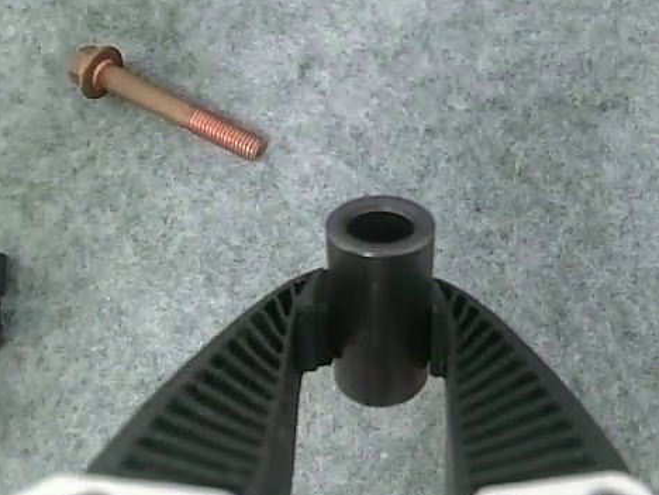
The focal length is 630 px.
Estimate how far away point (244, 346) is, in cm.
10.4
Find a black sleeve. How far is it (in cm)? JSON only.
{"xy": [379, 275], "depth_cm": 11.1}
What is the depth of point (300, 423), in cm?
21.5
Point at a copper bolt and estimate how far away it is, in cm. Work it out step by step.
Position in the image: (164, 106)
Opposite edges: (71, 61), (259, 134)
Apparent size = √((259 - 71)² + (134 - 61)²) = 202 px
Actual size ≈ 7.1 cm
Distance from the camera = focal length · actual size / apparent size = 630 · 7.1 / 202 = 22.1 cm
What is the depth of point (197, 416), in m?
0.09
